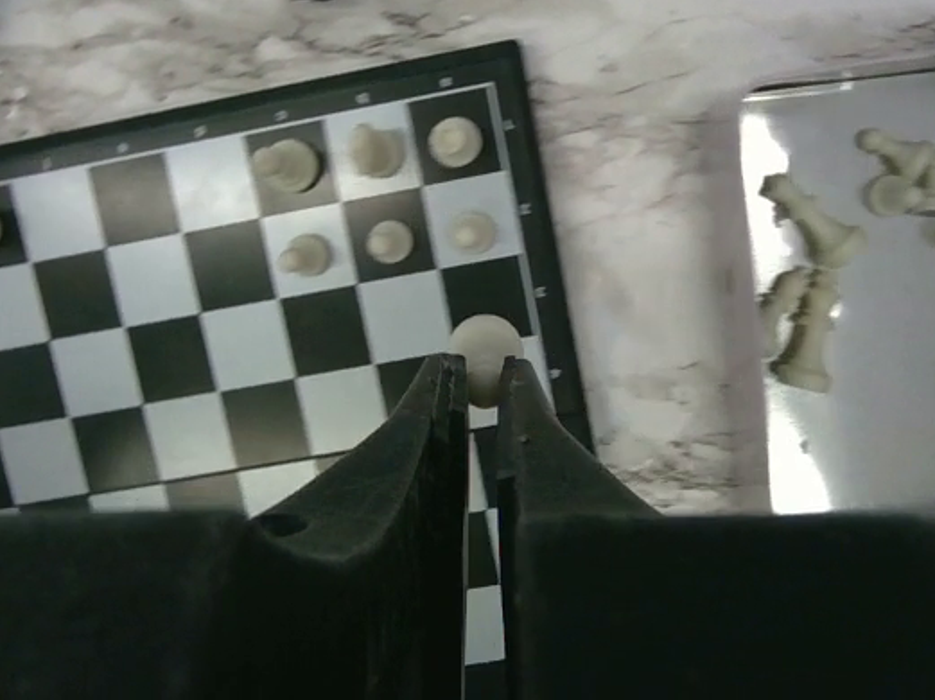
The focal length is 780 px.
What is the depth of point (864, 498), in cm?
31.3
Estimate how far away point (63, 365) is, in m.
0.31
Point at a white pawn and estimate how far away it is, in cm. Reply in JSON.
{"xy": [835, 241], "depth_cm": 28.9}
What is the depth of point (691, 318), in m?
0.31
